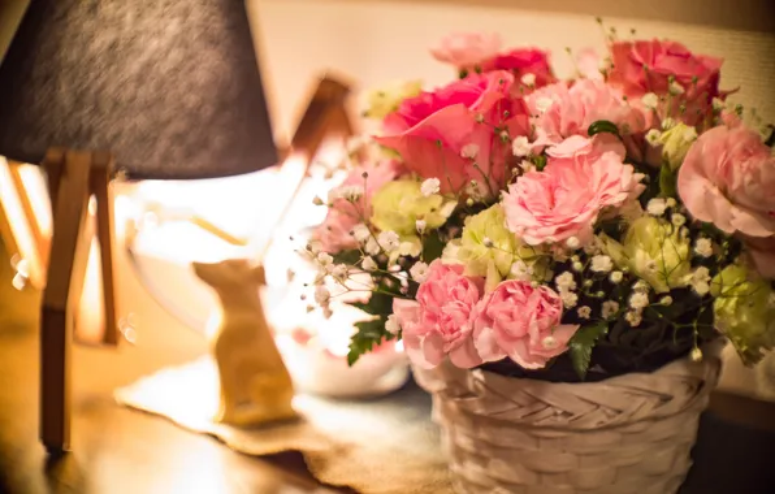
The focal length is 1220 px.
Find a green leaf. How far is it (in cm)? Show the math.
Location: (585, 346)
Edges: (576, 373), (601, 321)
Apparent size = sqrt((601 - 576)**2 + (373 - 321)**2) = 58 px
True size ~ 2.5 cm
Distance = focal length * true size / apparent size = 1220 * 2.5 / 58 = 52.6 cm
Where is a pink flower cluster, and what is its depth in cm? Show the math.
Location: (481, 321)
Edges: (395, 315), (577, 328)
Apparent size = sqrt((577 - 395)**2 + (328 - 315)**2) = 182 px
True size ~ 7.7 cm
Distance = focal length * true size / apparent size = 1220 * 7.7 / 182 = 51.6 cm
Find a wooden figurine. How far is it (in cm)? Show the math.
Location: (246, 347)
Edges: (226, 260), (262, 423)
Apparent size = sqrt((262 - 226)**2 + (423 - 260)**2) = 167 px
True size ~ 9.2 cm
Distance = focal length * true size / apparent size = 1220 * 9.2 / 167 = 67.2 cm
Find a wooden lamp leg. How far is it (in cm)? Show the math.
Location: (69, 280)
Edges: (51, 451), (85, 152)
Apparent size = sqrt((85 - 51)**2 + (451 - 152)**2) = 301 px
True size ~ 16.0 cm
Distance = focal length * true size / apparent size = 1220 * 16.0 / 301 = 64.9 cm
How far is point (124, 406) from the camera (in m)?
0.709
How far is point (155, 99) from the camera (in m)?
0.660
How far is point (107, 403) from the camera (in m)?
0.712
